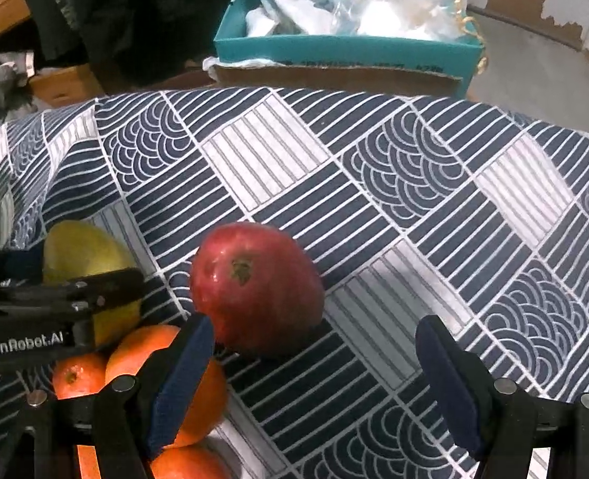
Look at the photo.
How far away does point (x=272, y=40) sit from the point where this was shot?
Approximately 34.2 cm.
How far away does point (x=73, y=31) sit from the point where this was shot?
Approximately 44.3 cm.
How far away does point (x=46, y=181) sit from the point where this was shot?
Approximately 24.2 cm.
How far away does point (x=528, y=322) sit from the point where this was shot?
Approximately 17.1 cm.
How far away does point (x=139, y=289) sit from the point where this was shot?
Approximately 16.5 cm.
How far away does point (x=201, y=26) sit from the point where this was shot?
Approximately 52.2 cm.
